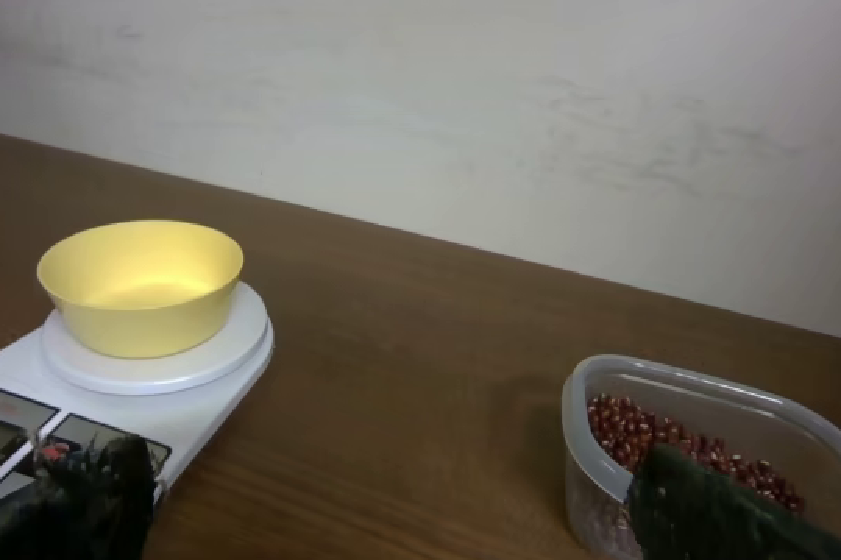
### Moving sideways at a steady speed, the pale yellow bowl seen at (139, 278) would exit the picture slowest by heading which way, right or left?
right

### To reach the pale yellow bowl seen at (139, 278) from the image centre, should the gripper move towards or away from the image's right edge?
away from

